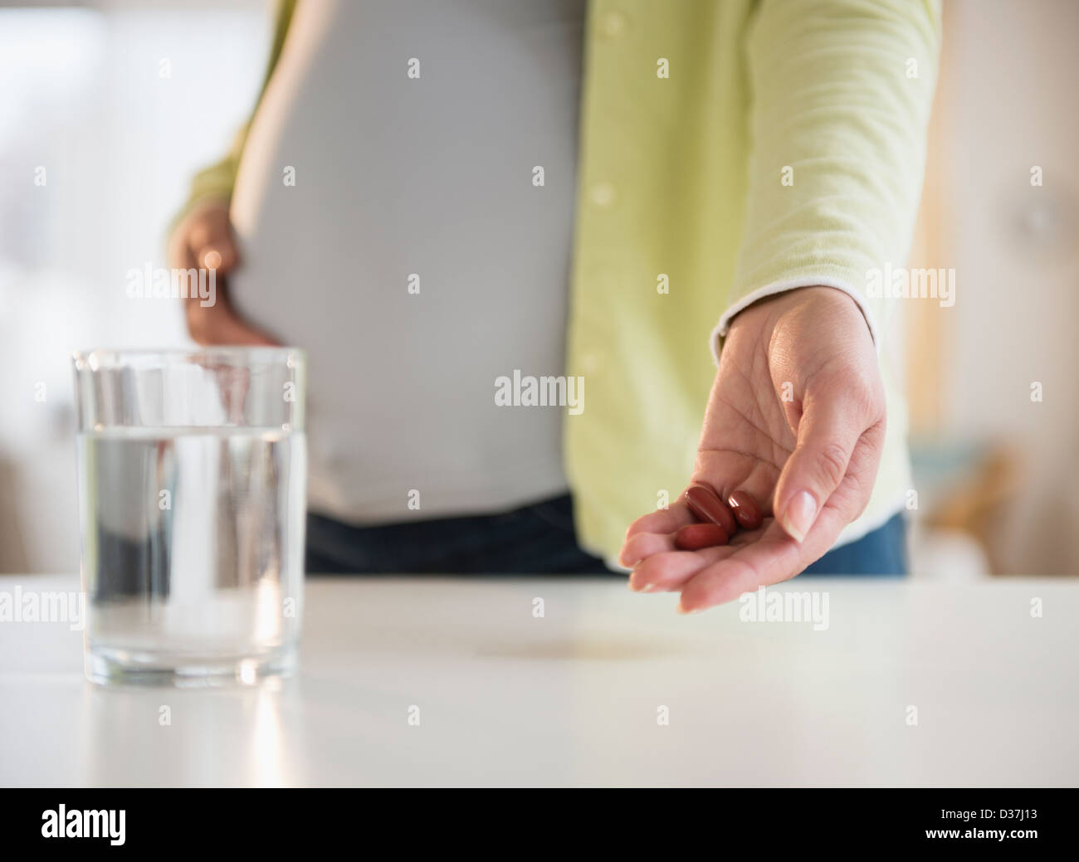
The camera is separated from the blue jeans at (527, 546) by 943 millimetres.
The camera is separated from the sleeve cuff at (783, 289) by 675 millimetres.
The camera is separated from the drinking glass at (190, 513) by 588 millimetres.
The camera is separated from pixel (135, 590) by 585 millimetres.
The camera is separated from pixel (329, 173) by 941 millimetres.
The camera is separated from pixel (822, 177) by 717 millimetres.
